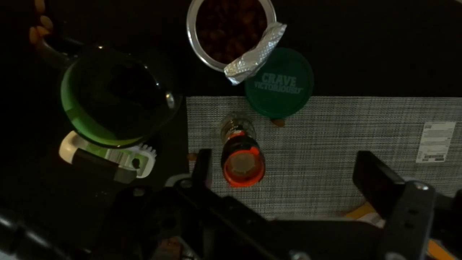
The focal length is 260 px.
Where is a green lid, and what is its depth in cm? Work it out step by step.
Location: (279, 87)
Edges: (257, 111), (305, 60)
Span in the image = √((305 - 257)² + (111 - 60)²) = 70 px
Actual span ≈ 8.5 cm
Depth = focal length · actual span / span in the image = 260 · 8.5 / 70 = 31.6 cm
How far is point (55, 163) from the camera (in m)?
0.356
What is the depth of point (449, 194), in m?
0.401
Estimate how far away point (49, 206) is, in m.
0.379
